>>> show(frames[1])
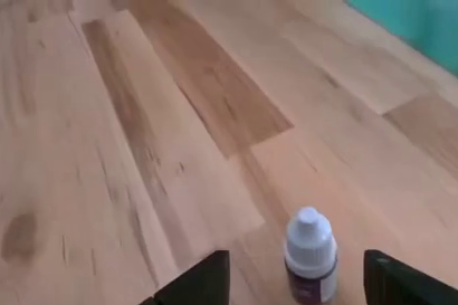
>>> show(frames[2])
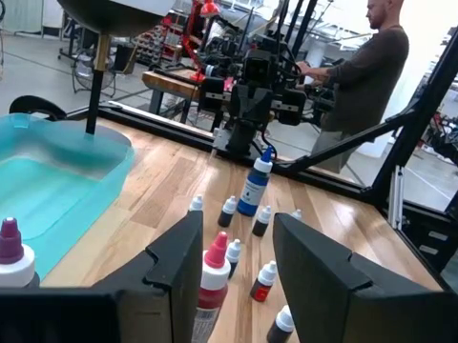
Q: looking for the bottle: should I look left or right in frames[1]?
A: right
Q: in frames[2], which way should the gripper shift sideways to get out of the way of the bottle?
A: right
